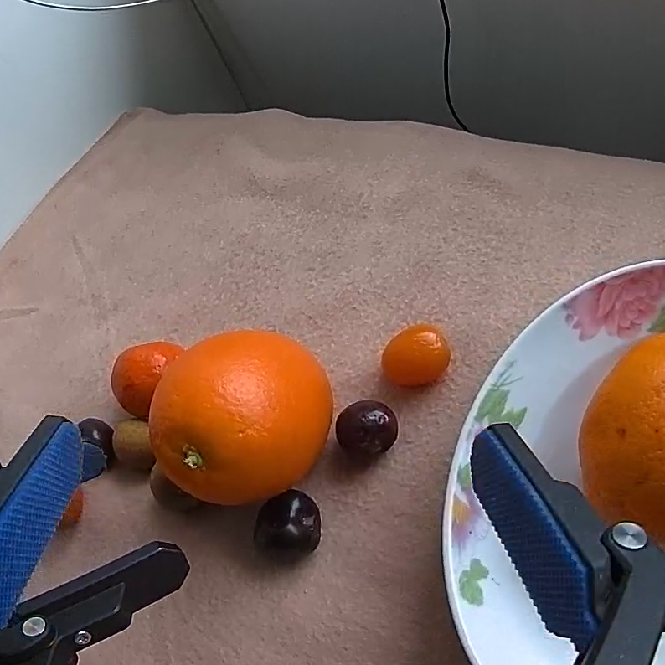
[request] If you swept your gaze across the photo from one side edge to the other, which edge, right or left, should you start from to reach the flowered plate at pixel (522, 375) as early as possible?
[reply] right
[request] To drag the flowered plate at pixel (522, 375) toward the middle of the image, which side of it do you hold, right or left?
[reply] left
